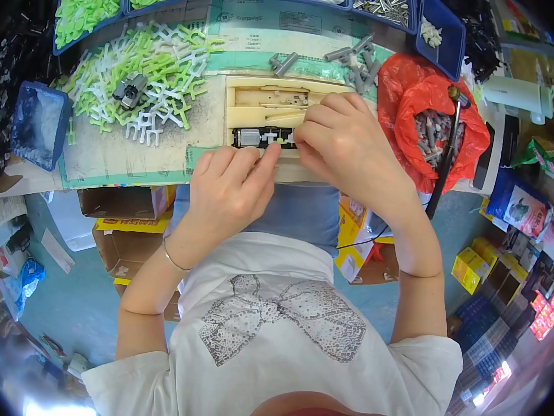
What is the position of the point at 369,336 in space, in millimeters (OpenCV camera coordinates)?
(100, 137, 183)

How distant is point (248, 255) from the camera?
1.085 feet

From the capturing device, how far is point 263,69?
205 millimetres

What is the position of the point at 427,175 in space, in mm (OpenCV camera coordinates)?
(237, -51, 273)

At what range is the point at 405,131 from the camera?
225mm

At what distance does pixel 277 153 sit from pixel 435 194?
28.9 centimetres

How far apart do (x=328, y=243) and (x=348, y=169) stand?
276 millimetres

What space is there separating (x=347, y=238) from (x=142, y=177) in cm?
80.6

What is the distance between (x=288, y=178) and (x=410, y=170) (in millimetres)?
190

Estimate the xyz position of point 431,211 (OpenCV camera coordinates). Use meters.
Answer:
(0.273, 0.006, 0.305)

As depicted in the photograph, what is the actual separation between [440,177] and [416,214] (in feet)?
0.568

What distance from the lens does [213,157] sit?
0.619 ft

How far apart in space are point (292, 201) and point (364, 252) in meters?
0.517

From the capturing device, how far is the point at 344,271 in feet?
2.743

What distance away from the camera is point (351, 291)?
1.481 metres

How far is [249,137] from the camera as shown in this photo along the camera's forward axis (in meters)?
0.214

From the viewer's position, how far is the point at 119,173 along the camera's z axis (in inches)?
8.88

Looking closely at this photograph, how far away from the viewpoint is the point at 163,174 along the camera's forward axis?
239mm
